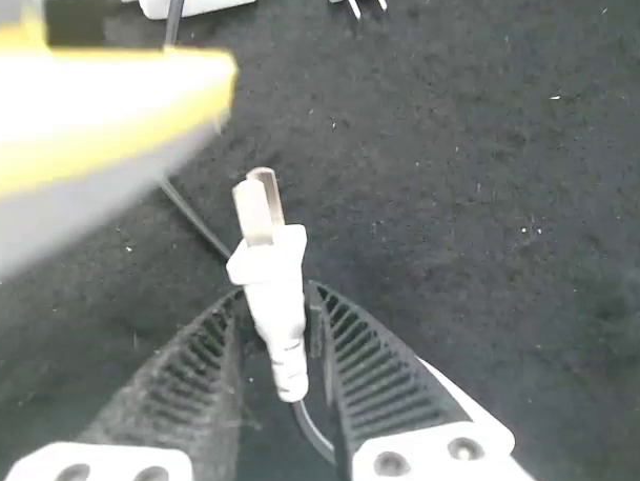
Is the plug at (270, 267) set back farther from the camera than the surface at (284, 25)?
no

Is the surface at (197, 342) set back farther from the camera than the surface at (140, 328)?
no

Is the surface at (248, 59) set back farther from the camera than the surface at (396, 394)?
yes

